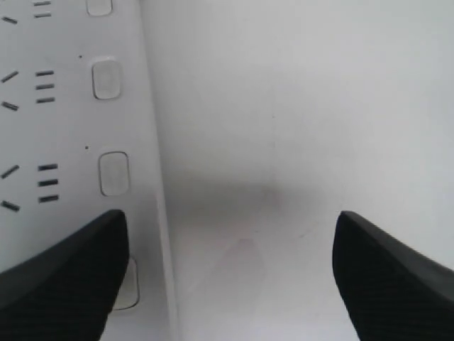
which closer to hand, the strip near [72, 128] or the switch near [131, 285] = The switch.
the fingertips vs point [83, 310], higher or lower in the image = Higher.
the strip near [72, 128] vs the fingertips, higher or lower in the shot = Higher.
